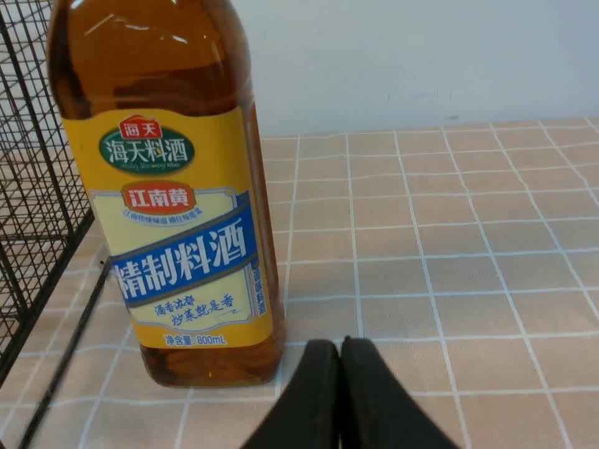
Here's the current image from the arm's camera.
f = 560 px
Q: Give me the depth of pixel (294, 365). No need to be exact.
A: The depth is 13 in.
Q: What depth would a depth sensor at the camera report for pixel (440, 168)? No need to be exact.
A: Close to 20 in.
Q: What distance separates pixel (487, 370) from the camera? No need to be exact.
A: About 13 in.
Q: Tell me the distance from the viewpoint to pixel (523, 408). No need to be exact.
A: Pixel (523, 408) sits about 12 in away.
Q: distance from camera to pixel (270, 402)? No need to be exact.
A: It's roughly 12 in from the lens.
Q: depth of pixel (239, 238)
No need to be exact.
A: 10 in or so.
